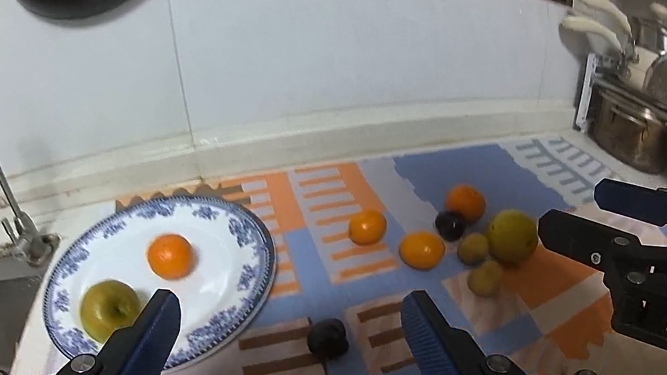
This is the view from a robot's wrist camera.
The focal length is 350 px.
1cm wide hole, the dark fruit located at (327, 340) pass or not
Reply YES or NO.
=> NO.
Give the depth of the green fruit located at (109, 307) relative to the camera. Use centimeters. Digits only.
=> 21
